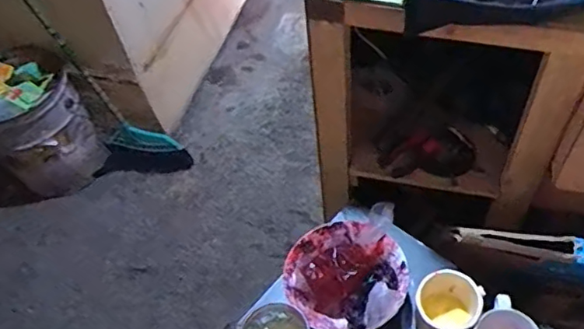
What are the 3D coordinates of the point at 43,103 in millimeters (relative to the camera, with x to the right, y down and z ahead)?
(-727, -179, 1759)

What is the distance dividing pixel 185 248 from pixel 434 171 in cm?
107.5

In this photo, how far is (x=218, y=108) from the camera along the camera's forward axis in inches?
81.78

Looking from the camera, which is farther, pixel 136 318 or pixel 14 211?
pixel 14 211

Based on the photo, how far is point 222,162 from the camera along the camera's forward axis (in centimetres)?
193.6

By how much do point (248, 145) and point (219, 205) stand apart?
10.28 inches

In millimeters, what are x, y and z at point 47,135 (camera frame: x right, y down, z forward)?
(-717, -83, 1758)

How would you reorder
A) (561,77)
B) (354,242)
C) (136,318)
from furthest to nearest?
(136,318), (354,242), (561,77)

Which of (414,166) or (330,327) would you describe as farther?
(414,166)

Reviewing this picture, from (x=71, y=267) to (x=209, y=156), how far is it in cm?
55.3

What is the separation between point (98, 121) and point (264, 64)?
2.115 ft

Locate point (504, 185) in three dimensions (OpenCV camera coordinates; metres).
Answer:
(0.314, 0.031, 0.815)

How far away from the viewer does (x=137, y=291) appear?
172.5 centimetres

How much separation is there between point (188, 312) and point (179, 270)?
0.138 m

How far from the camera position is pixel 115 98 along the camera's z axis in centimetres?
187.1

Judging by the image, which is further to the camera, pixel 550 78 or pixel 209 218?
pixel 209 218

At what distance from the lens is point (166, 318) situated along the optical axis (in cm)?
167.4

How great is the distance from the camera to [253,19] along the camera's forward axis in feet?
7.847

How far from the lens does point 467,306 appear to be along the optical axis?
0.719 m

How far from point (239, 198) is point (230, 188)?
46 millimetres

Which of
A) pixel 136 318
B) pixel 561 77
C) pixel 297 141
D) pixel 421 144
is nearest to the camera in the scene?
pixel 561 77

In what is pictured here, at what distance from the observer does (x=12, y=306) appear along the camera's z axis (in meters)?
1.851

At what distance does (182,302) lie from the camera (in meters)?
1.695
